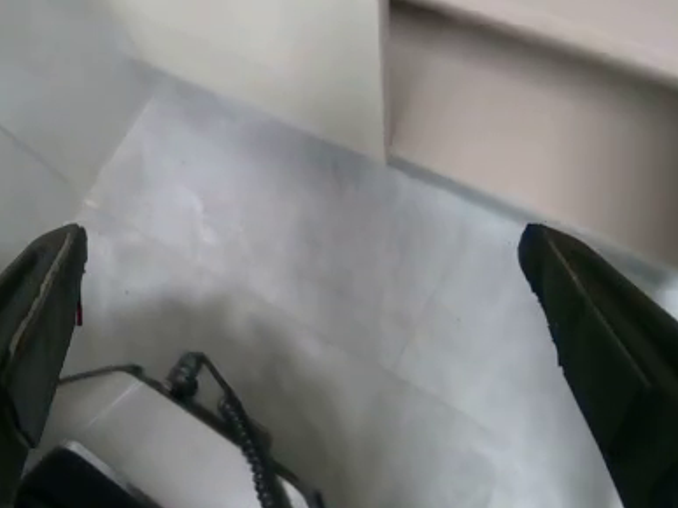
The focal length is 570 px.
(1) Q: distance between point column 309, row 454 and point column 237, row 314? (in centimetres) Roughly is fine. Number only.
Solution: 23
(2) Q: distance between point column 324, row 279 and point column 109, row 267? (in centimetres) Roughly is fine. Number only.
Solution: 35
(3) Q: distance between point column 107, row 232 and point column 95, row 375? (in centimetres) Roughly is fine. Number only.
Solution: 28
